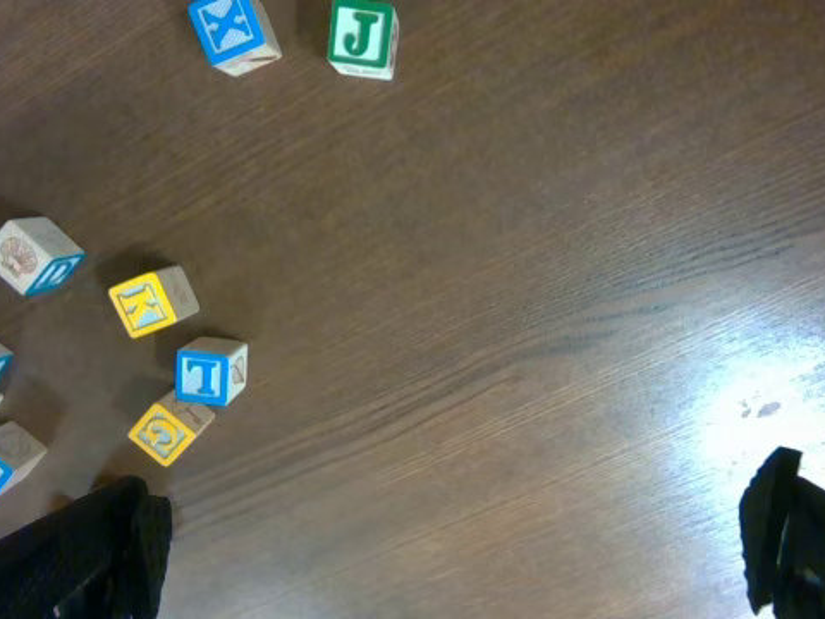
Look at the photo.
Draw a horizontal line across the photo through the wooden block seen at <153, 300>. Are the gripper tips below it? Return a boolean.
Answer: True.
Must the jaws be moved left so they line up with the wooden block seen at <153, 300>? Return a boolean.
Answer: True
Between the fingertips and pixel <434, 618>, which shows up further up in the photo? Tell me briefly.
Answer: In the photo, the fingertips appear further up.
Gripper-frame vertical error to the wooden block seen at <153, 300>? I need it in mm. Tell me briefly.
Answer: It's 52 millimeters down.
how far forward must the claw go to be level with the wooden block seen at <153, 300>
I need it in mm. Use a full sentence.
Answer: The approach-axis offset between the TCP and the wooden block seen at <153, 300> is 208 millimeters.
